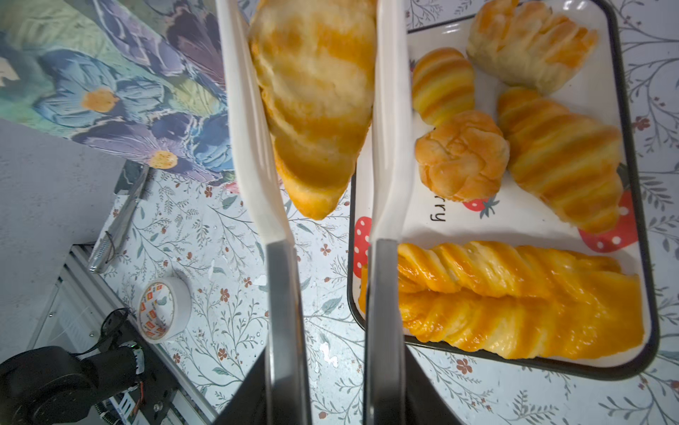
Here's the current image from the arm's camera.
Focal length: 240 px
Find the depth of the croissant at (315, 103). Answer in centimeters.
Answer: about 9.0 centimeters
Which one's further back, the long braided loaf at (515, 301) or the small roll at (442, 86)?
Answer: the small roll
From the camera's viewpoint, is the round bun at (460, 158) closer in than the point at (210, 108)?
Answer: no
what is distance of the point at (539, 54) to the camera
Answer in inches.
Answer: about 9.1 inches
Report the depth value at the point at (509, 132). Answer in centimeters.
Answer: about 24.2 centimeters
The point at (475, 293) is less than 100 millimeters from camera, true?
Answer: no
